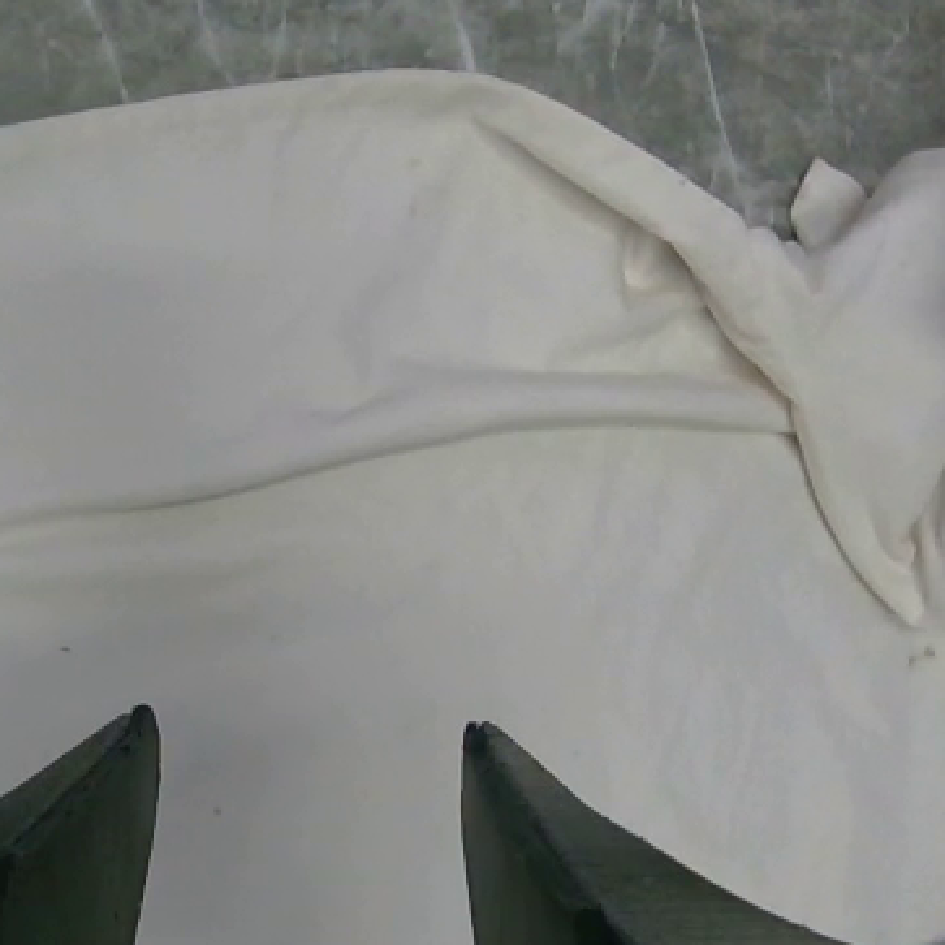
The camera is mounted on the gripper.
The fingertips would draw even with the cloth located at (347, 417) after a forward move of 175 millimetres.
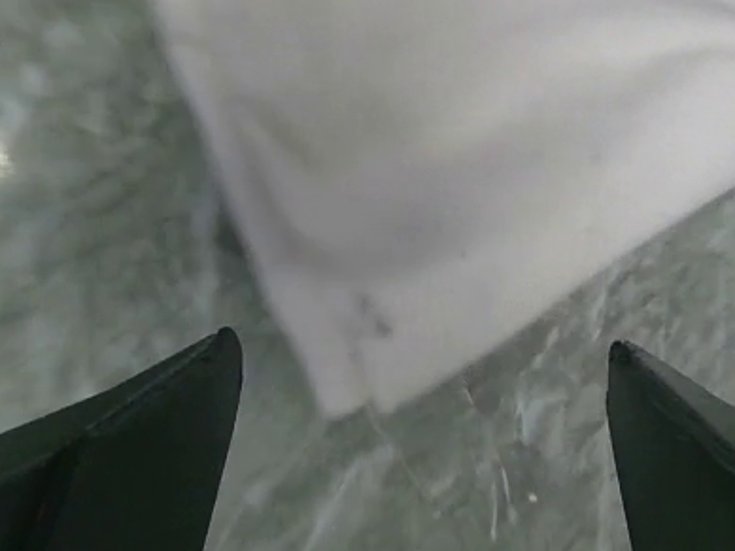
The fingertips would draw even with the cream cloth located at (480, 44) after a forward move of 141 millimetres.
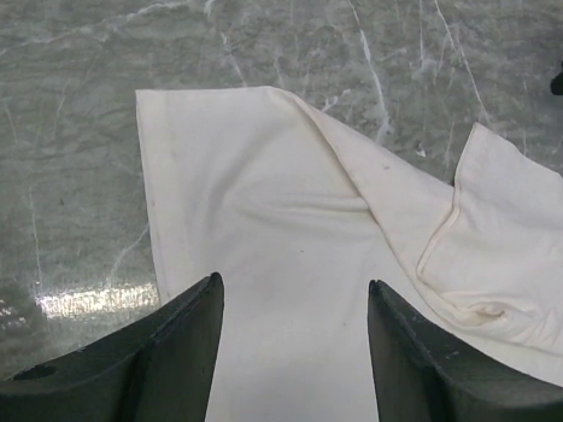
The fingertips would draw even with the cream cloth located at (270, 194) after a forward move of 180 millimetres.
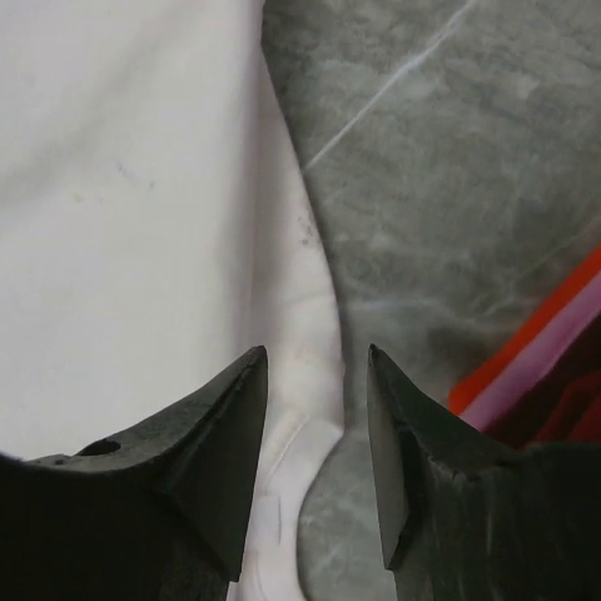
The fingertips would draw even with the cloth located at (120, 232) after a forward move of 68 millimetres.
